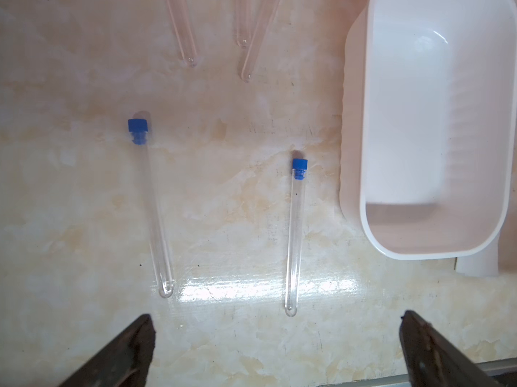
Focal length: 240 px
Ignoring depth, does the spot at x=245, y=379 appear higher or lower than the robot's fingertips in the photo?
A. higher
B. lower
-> B
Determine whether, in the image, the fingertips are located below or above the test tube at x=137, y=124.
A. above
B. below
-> B
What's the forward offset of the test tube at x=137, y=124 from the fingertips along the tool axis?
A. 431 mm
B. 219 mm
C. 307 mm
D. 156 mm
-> D
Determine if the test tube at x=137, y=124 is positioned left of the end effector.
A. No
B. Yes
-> B
